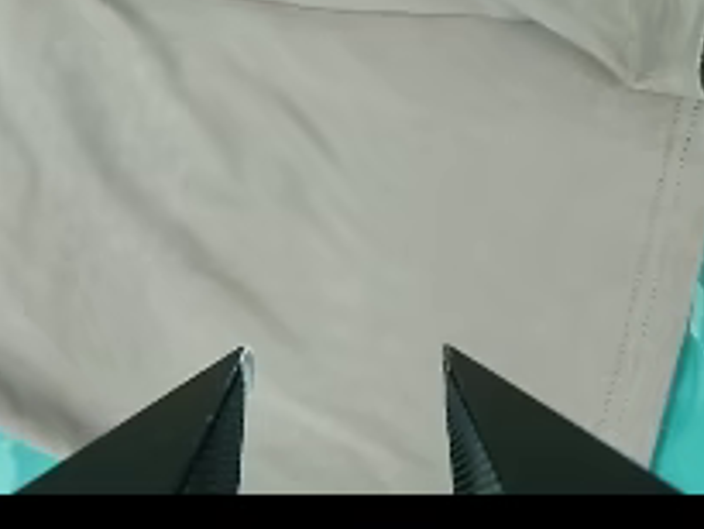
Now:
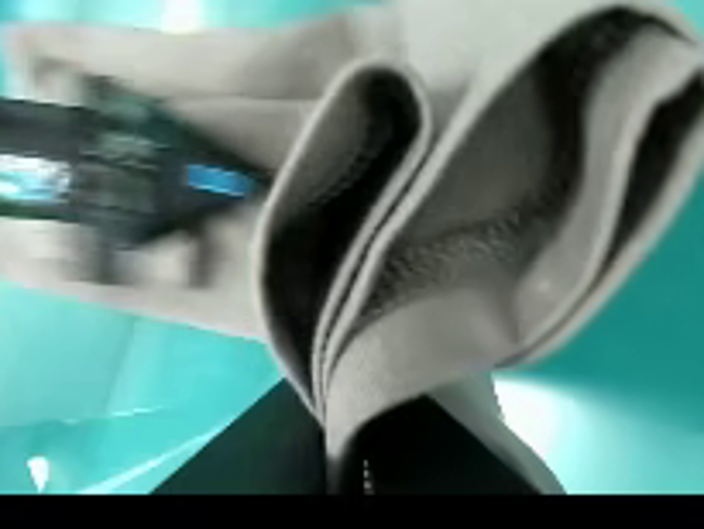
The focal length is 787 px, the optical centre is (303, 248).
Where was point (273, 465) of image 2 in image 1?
on the gripper
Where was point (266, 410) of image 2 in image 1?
on the gripper
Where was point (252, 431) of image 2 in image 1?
on the gripper
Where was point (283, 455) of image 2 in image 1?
on the gripper
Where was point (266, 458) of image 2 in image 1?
on the gripper
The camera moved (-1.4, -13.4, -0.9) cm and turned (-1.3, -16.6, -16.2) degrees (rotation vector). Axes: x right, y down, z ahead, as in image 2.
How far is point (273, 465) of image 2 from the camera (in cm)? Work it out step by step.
Same point in image 1: it moves with the camera, so can't triangulate
Depth ≈ 11.2 cm
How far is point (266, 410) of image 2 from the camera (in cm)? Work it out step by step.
Same point in image 1: it moves with the camera, so can't triangulate
Depth ≈ 13.3 cm
